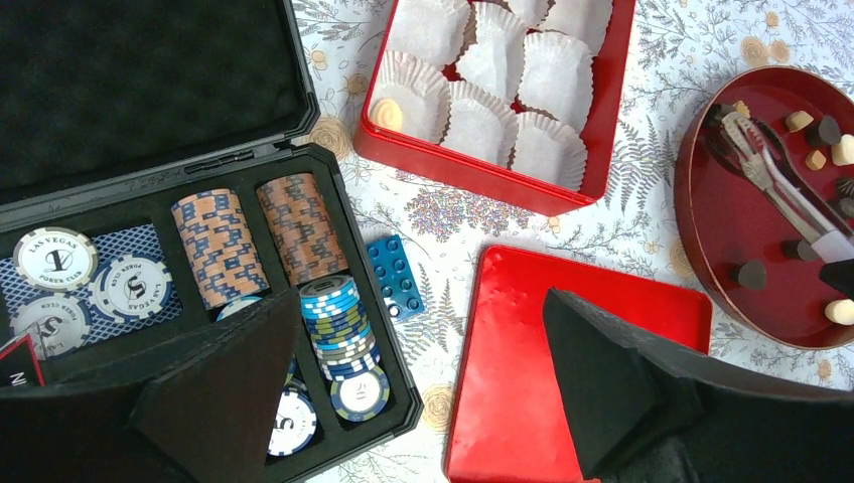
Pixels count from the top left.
Is the strip of image to the left of the red box @ <605, 131> narrower than the strip to its right? No
Would pulling the red box @ <605, 131> to the left bring it closer to the centre of the photo? Yes
